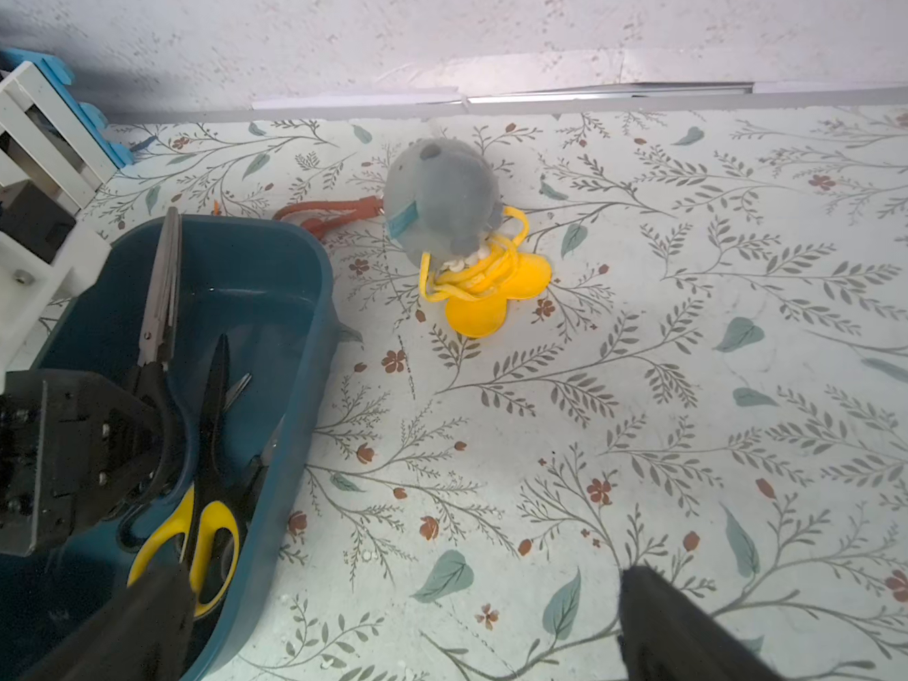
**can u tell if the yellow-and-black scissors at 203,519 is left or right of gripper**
Left.

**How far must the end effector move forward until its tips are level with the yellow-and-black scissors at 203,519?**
Approx. 5.1in.

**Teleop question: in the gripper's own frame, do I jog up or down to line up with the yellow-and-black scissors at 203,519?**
Down.

